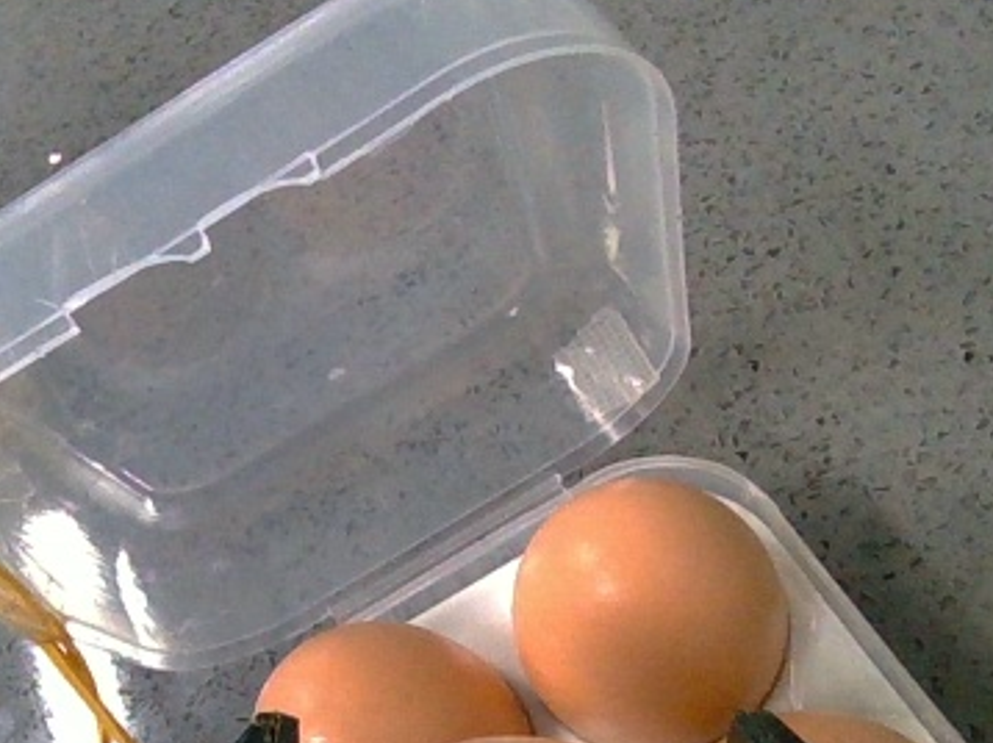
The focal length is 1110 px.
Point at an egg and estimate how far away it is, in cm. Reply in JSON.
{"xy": [653, 614], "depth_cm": 15.9}
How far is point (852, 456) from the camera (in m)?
0.218
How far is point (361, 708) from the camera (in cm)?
16.3
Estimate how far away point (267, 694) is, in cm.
17.0
